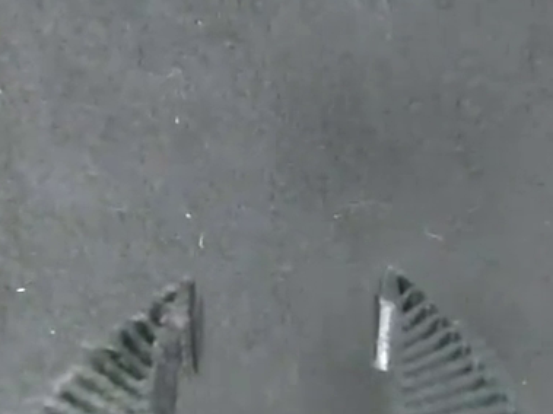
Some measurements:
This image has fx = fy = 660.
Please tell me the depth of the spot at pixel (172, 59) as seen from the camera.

~16.7 centimetres

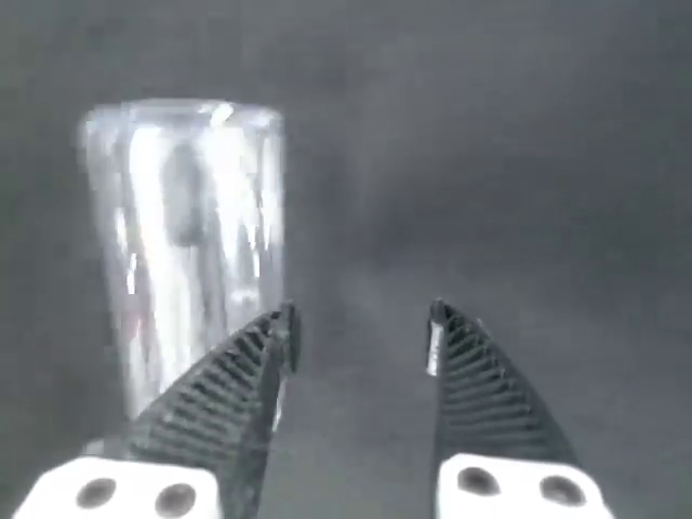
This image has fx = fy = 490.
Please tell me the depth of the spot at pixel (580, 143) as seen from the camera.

~12.1 centimetres

